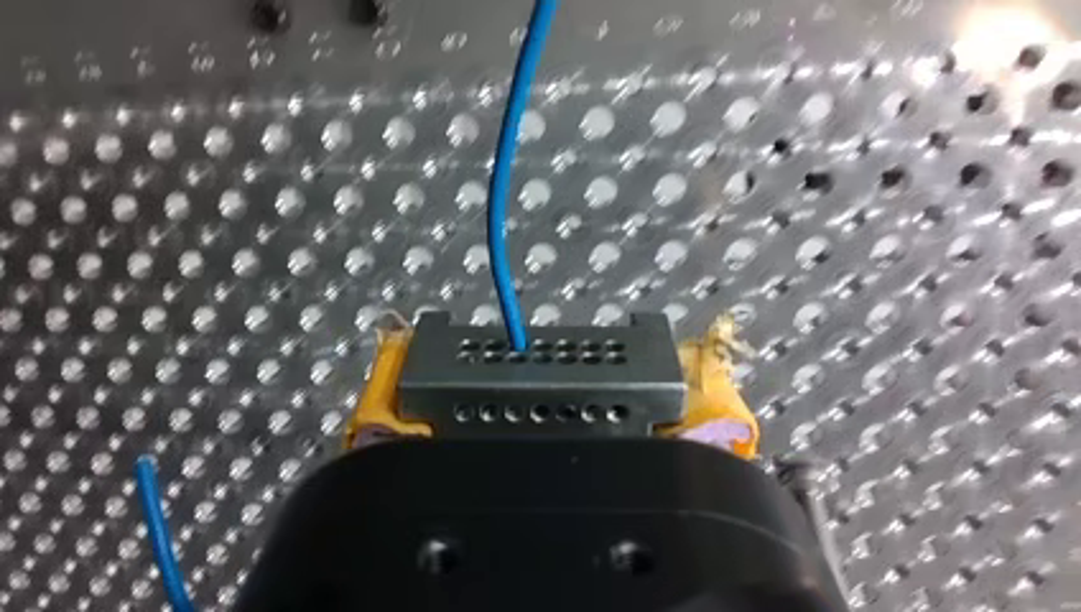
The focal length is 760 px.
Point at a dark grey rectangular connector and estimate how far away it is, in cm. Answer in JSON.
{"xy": [595, 378], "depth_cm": 11.5}
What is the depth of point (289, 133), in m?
0.24
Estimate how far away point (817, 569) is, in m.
0.07
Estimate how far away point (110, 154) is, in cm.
25.1
